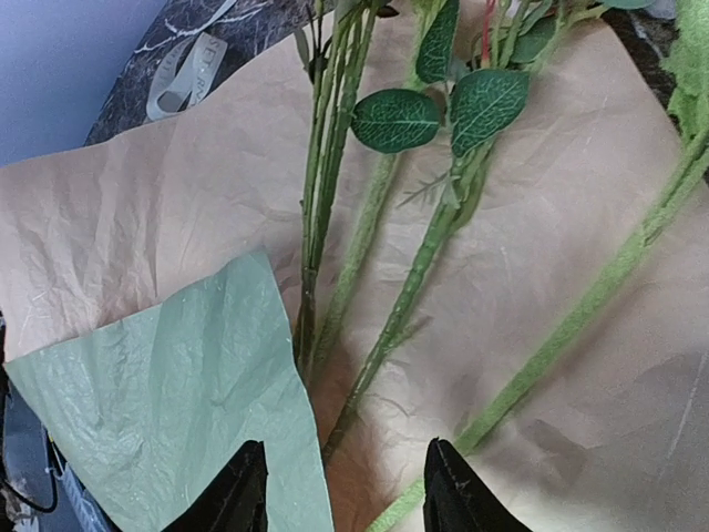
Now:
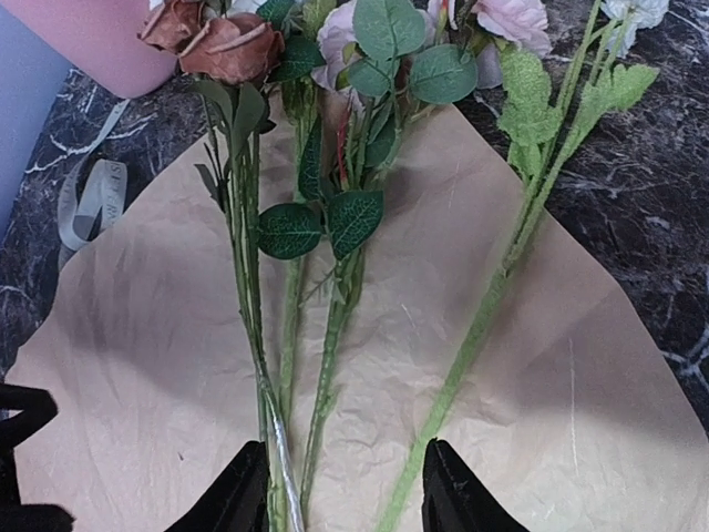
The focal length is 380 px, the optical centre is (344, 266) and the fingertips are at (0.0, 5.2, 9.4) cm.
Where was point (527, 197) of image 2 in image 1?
[686, 157]
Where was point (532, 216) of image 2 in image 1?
[690, 179]
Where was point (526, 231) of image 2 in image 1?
[680, 195]
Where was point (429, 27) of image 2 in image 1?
out of view
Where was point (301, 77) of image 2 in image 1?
out of view
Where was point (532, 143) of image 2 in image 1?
[702, 92]
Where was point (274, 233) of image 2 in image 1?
[378, 122]
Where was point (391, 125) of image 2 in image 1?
[551, 19]
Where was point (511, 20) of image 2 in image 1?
out of view
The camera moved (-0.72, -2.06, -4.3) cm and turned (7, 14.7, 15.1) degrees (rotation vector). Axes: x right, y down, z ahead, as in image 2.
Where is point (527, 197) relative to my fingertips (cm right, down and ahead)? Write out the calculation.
In image 1: (686, 157)
Lens distortion: too large to triangulate
Depth ~ 17.5 cm
Right of the camera ~ 9.3 cm
Down from the camera ~ -3.5 cm
From the fingertips = (right, down, depth) - fingertips = (9.3, -3.5, 17.5) - (0.0, 5.2, 9.4) = (9.3, -8.7, 8.1) cm
Between the fingers? no
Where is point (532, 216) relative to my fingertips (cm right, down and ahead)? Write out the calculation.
In image 1: (690, 179)
Lens distortion: too large to triangulate
Depth ~ 17.1 cm
Right of the camera ~ 9.3 cm
Down from the camera ~ -2.5 cm
From the fingertips = (right, down, depth) - fingertips = (9.3, -2.5, 17.1) - (0.0, 5.2, 9.4) = (9.3, -7.7, 7.7) cm
Between the fingers? no
